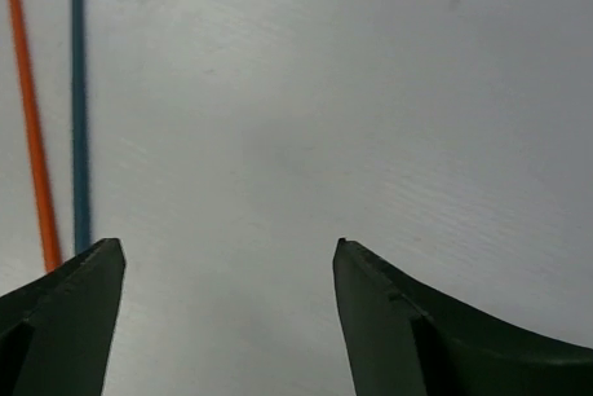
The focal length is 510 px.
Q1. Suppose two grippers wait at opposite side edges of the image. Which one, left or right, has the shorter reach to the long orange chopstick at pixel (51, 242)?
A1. left

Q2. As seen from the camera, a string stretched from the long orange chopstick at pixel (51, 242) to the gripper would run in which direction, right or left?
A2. right

